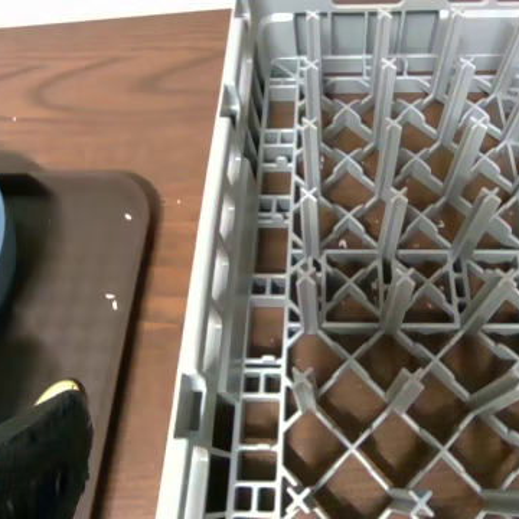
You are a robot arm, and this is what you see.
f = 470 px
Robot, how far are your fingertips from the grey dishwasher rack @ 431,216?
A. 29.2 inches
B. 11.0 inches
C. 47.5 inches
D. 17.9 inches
B. 11.0 inches
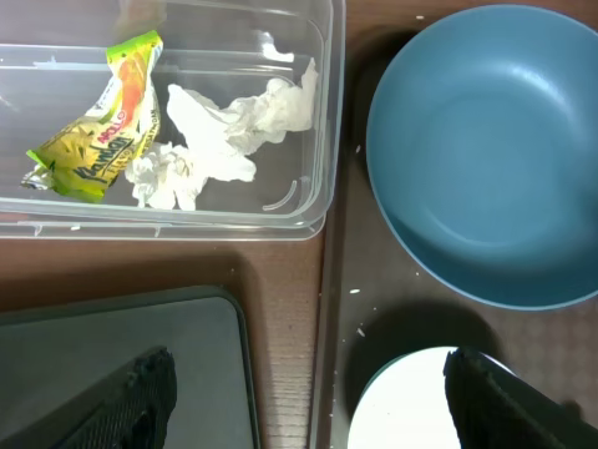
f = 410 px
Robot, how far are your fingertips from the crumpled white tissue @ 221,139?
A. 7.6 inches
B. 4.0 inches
A. 7.6 inches
